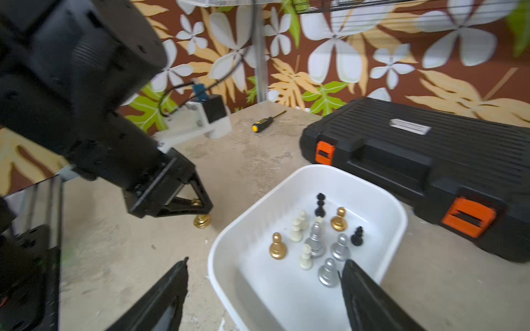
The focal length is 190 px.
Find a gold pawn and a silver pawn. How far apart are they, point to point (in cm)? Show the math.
Gold pawn: pixel (278, 248), depth: about 26.8 cm
Silver pawn: pixel (339, 248), depth: about 26.4 cm
Difference in the image plane: about 8.6 cm
Depth difference = 26.8 - 26.4 = 0.4 cm
Straight-line distance = sqrt(difference in the image plane^2 + depth difference^2) = sqrt(8.6^2 + 0.4^2) = 8.6 cm
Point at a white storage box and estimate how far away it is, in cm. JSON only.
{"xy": [273, 295], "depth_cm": 23.7}
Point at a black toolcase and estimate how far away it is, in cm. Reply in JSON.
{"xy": [450, 161], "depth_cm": 29.0}
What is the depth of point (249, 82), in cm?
80.7
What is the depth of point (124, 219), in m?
0.360
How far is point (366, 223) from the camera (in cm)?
30.1
